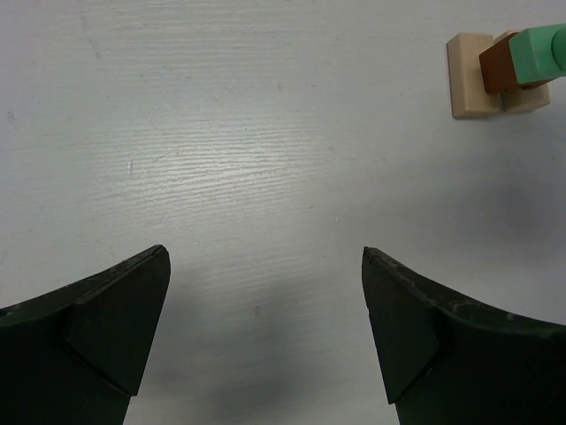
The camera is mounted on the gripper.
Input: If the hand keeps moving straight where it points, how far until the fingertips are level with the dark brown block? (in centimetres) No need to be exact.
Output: 15
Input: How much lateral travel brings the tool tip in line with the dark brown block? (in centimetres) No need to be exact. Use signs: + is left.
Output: -16
